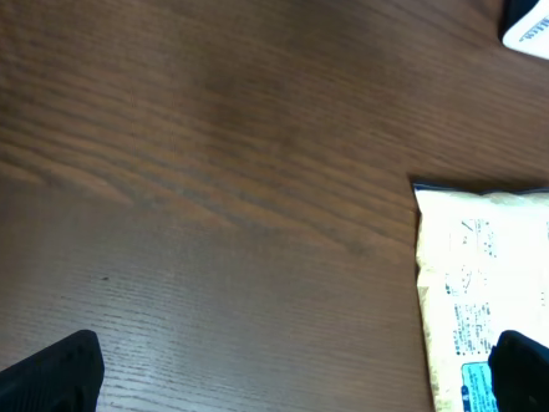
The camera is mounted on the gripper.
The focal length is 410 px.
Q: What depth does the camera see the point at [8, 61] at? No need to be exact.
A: Maybe 28 cm.
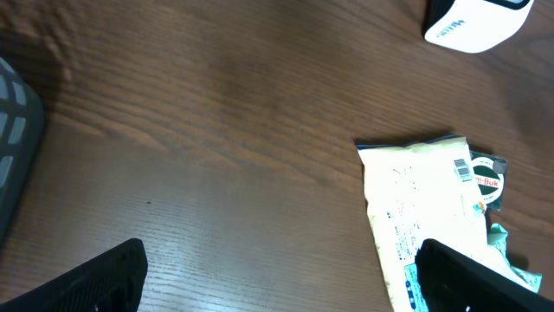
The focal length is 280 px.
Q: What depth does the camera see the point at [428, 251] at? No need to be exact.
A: Maybe 9 cm.
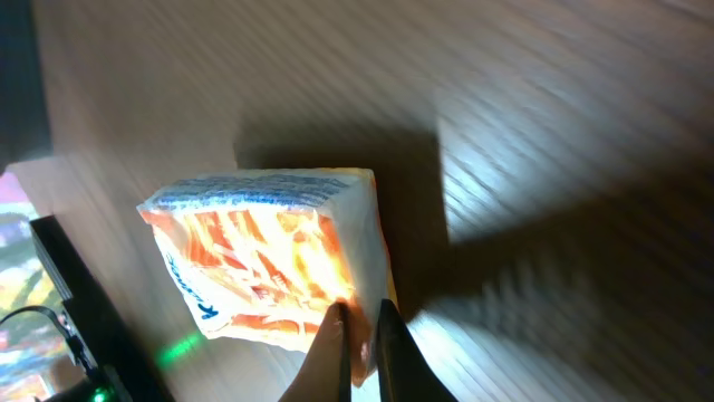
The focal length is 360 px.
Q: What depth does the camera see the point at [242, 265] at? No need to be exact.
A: Maybe 9 cm.
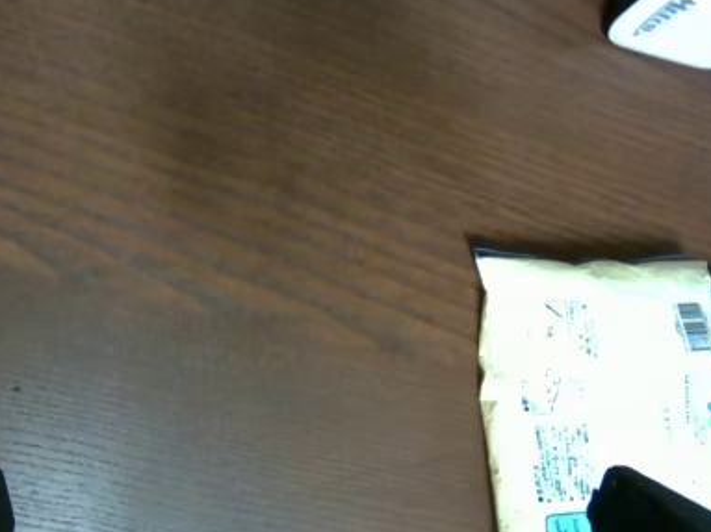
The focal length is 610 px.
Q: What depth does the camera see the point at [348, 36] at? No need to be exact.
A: Maybe 32 cm.
